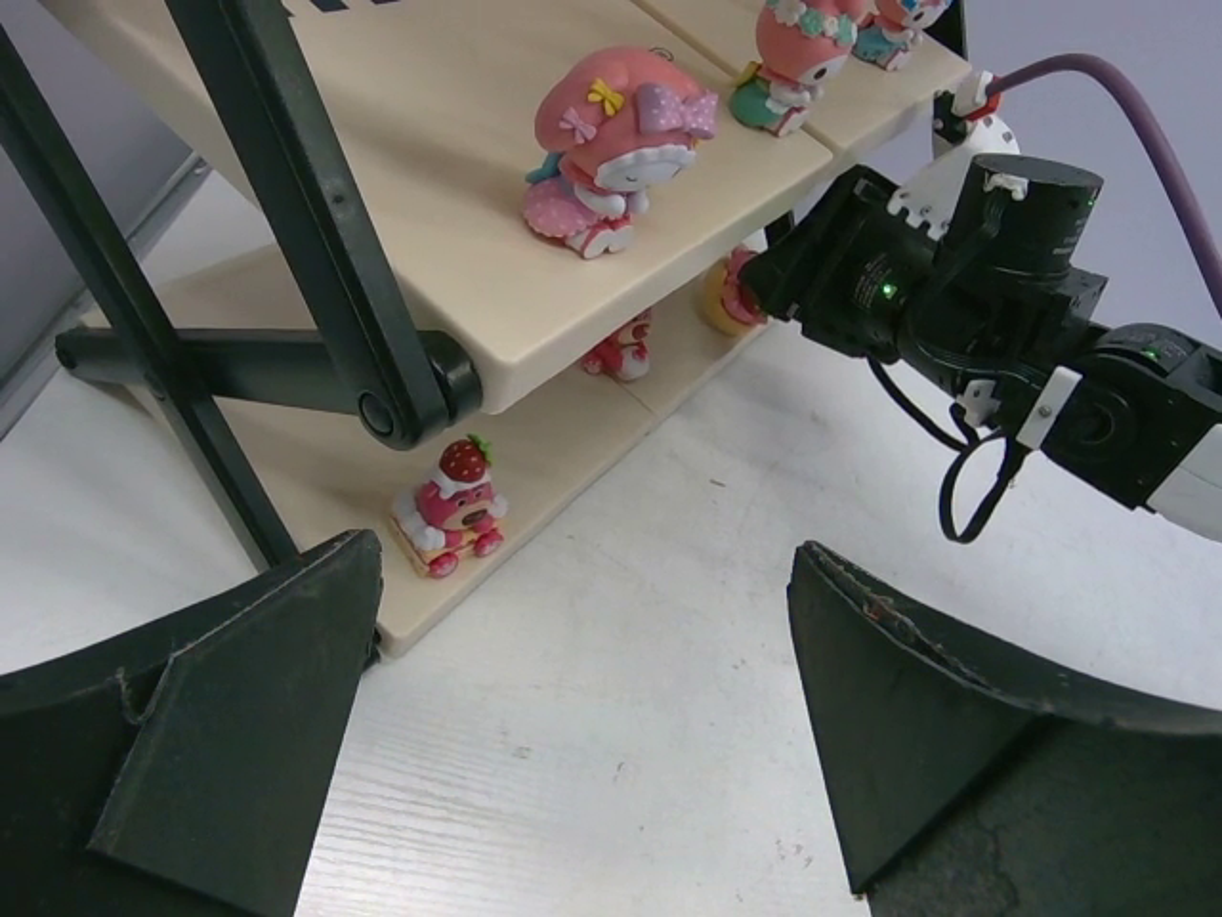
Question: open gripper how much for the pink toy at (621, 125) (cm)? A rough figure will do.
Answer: 3

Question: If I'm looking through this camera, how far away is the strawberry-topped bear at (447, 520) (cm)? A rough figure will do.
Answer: 35

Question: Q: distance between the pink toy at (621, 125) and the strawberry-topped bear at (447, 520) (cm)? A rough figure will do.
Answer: 22

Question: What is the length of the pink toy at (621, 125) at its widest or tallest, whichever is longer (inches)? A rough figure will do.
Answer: 2

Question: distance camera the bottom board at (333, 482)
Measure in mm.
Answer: 383

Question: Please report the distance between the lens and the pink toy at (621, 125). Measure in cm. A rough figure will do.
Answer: 18

